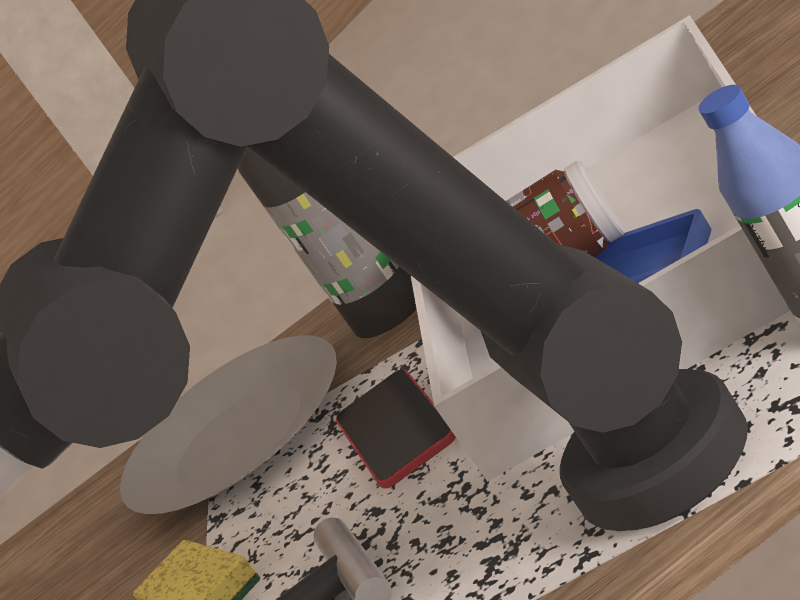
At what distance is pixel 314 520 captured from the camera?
1545 mm

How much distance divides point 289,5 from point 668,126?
0.700 meters

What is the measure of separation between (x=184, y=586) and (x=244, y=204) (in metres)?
3.213

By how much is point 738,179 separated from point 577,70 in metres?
2.961

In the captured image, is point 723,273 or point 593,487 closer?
point 593,487

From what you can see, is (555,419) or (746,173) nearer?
(746,173)

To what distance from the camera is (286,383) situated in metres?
1.759

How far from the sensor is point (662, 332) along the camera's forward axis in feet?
4.097

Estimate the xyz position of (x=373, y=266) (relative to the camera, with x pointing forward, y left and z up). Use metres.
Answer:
(1.720, 0.023, 0.029)

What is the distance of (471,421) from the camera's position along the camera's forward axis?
1.427 m

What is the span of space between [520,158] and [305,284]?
93.18 inches

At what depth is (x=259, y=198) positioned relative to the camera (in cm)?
170.4

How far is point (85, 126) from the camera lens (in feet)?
15.003

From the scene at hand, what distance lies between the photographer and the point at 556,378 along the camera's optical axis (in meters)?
1.233

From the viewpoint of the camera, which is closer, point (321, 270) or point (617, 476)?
point (617, 476)

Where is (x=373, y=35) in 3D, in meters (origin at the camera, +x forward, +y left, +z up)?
(5.173, 0.069, 0.686)

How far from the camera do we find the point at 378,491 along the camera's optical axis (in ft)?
5.007
